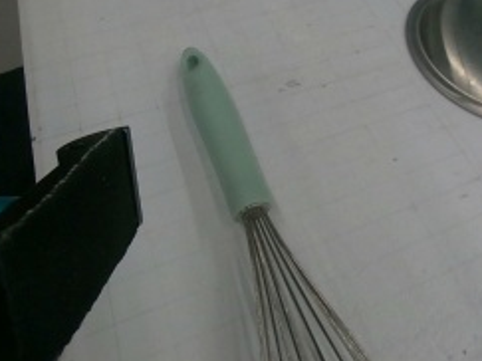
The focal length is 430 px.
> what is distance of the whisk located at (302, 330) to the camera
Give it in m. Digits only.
0.208
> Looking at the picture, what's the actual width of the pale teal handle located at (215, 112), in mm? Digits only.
25
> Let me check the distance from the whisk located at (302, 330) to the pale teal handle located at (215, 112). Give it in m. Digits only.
0.124
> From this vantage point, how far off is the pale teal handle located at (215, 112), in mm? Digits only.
248
